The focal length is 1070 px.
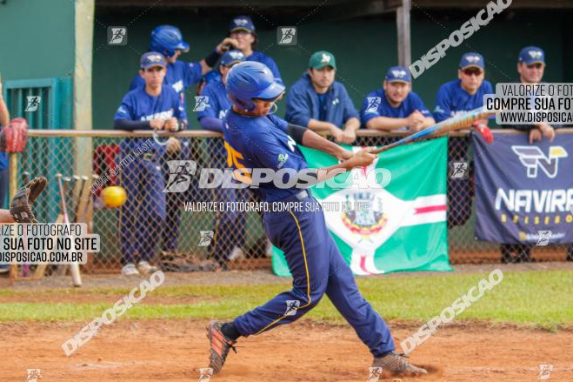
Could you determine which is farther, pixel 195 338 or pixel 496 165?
pixel 496 165

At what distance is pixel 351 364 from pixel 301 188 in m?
1.59

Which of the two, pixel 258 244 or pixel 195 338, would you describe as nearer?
pixel 195 338

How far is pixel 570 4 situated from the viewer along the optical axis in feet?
51.2

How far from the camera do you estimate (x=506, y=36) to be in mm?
16426

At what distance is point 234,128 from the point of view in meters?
7.13

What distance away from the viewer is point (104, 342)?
8.89 metres

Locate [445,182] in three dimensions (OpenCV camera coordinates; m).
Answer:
(1.81, -0.10, 12.23)

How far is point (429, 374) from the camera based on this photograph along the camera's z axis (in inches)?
293

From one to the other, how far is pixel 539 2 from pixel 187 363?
9.55 m

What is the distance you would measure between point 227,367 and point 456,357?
176 cm

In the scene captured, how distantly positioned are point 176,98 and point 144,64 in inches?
22.9

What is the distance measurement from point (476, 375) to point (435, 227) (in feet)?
16.0

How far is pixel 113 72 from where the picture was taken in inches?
589

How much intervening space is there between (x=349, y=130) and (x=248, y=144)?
4.77m

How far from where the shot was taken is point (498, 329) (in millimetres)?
9262

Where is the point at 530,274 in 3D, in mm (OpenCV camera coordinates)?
(2684, 917, 11801)

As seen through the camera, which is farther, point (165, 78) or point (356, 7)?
point (356, 7)

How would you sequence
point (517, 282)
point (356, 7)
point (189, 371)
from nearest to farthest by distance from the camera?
point (189, 371), point (517, 282), point (356, 7)

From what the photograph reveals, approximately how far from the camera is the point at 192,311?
9.98 meters

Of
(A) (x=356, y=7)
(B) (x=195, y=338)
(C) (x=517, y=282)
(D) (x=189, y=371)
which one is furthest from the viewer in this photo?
(A) (x=356, y=7)

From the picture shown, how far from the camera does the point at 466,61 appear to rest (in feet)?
40.5

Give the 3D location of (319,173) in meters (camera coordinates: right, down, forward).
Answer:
(0.22, -0.12, 7.15)
